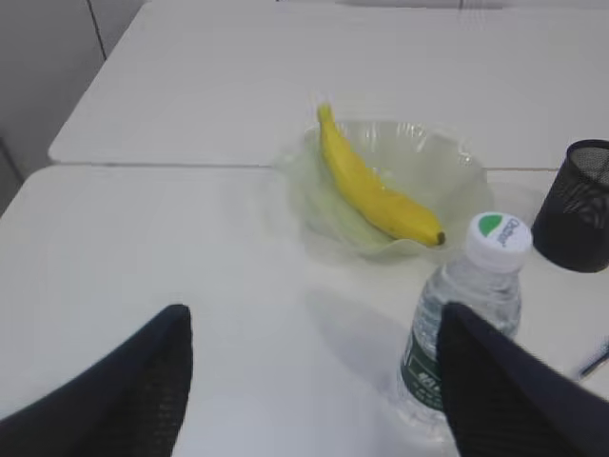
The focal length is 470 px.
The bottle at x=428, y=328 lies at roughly 29.1 cm from the camera.
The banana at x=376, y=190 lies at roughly 48.4 cm from the camera.
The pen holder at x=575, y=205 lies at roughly 43.1 cm from the camera.
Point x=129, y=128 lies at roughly 61.6 cm from the camera.
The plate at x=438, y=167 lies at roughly 53.2 cm from the camera.
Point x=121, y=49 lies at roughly 78.6 cm from the camera.
